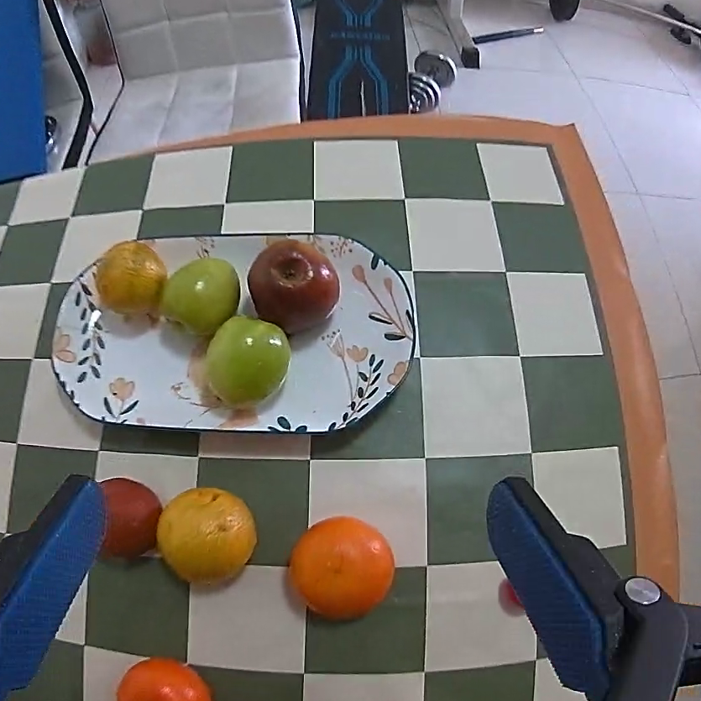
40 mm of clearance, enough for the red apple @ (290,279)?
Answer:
No.
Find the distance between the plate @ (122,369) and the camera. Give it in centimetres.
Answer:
39.5
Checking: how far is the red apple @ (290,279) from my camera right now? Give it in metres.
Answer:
0.352
